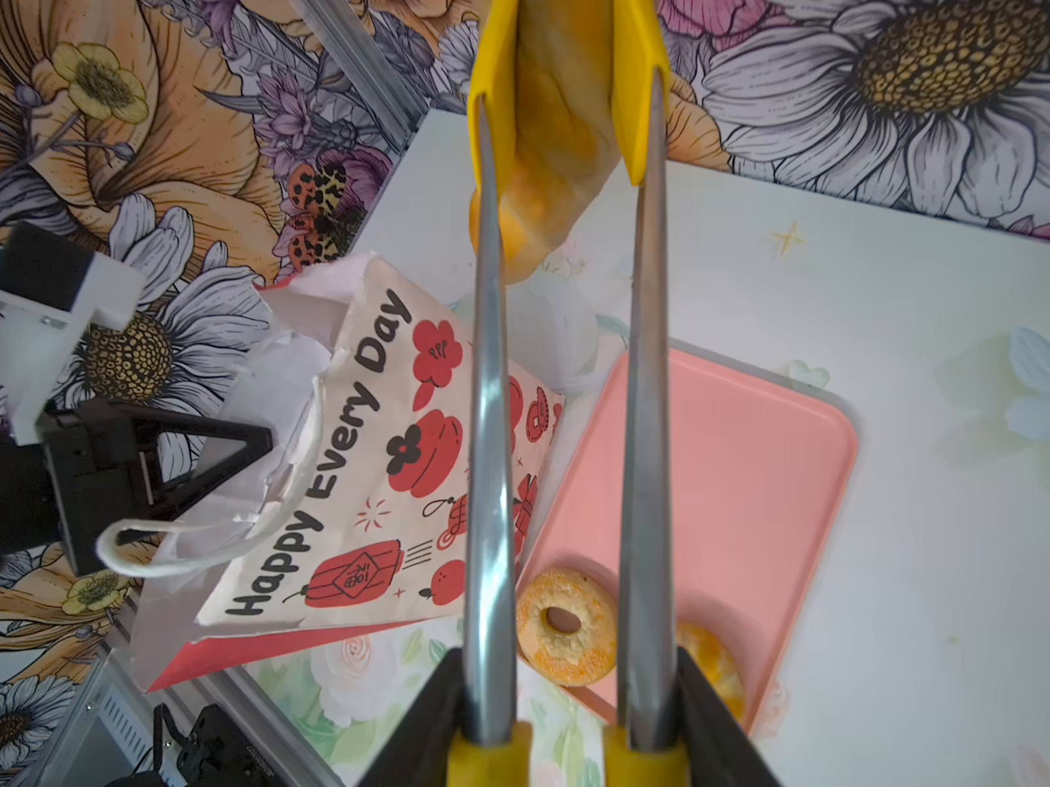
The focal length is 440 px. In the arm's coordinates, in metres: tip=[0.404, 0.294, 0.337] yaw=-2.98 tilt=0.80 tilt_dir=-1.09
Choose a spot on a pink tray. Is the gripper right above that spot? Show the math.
Pink tray: at (762, 444)
Spot straight below the gripper: (568, 663)
Offset right in the image ≈ 0.079 m
Offset up in the image ≈ 0.105 m
Image right, in the arm's axes = (cos(yaw), sin(yaw)) = (cos(-2.98), sin(-2.98)) = (-0.987, -0.161)
Image up, in the arm's axes = (-sin(yaw), cos(yaw)) = (0.161, -0.987)
Move = offset right × image right + offset up × image up = 0.079 × (-0.987, -0.161) + 0.105 × (0.161, -0.987) = (-0.061, -0.116) m
Goal = tip + move = (0.404, 0.294) + (-0.061, -0.116) = (0.343, 0.178) m
Length of the move = √((-0.061)² + (-0.116)²) = 0.131 m
Lined up (within 0.02 m)? 0.131 ≥ 0.02, so no
